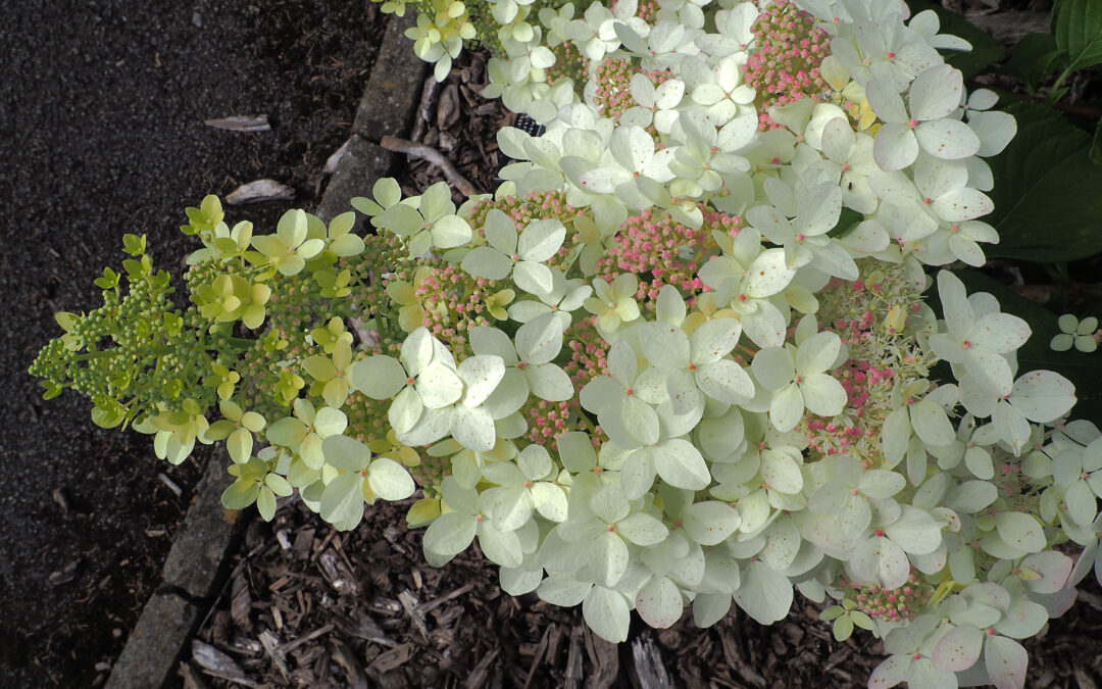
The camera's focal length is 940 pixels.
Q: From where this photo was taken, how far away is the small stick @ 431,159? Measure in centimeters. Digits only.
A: 49.1
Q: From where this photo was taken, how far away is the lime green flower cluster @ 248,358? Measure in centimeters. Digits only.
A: 25.4
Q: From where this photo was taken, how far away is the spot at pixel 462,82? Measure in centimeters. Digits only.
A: 51.1
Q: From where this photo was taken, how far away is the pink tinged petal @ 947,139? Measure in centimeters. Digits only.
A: 24.1
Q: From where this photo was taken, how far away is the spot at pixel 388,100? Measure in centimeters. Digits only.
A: 49.7
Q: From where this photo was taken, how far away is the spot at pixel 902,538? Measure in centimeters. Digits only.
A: 23.8
